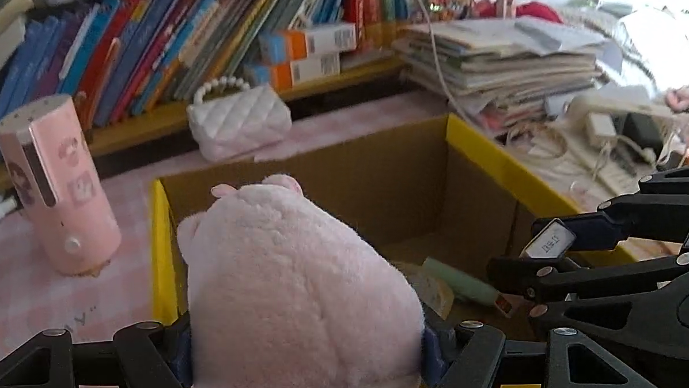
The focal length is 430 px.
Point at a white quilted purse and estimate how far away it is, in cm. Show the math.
Pixel: (241, 126)
Edge pixels: (191, 132), (278, 96)
Size in pixels = √((278 - 191)² + (132 - 96)²) = 94 px
Actual size ≈ 12.6 cm
Depth = focal length × actual size / size in pixels = 430 × 12.6 / 94 = 57.6 cm
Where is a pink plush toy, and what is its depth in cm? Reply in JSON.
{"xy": [298, 287], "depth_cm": 11.0}
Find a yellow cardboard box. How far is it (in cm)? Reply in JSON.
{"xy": [500, 155], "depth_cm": 28.1}
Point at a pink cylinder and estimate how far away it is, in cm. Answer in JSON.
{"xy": [56, 195], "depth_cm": 33.5}
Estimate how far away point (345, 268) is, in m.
0.114
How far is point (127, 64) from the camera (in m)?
0.570
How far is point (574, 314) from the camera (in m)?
0.118
